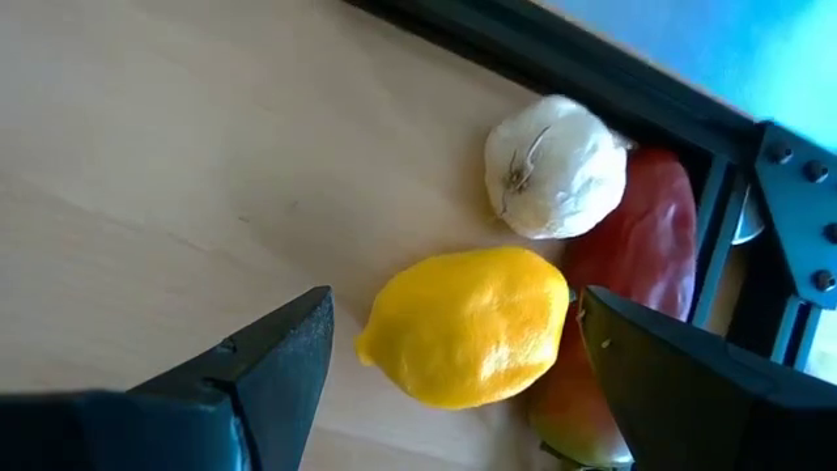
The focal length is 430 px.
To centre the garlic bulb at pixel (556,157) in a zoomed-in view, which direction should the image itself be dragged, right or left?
Left
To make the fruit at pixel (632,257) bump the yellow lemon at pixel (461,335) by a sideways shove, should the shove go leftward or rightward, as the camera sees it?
Leftward
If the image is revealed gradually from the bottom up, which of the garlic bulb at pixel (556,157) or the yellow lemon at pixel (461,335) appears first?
The yellow lemon
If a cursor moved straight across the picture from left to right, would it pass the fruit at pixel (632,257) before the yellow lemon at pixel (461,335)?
No
